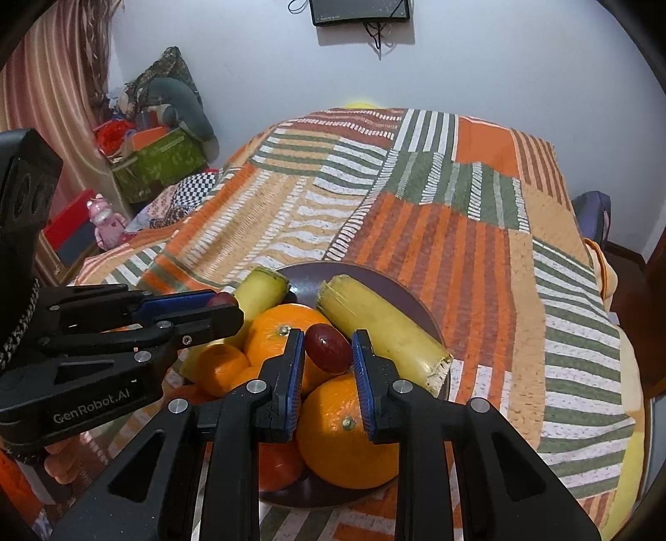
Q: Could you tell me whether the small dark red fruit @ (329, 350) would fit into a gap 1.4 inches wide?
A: Yes
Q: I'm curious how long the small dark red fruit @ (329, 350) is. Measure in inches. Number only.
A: 1.1
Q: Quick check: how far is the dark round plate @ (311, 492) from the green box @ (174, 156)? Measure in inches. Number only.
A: 60.6
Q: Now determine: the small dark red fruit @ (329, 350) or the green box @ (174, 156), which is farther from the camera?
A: green box
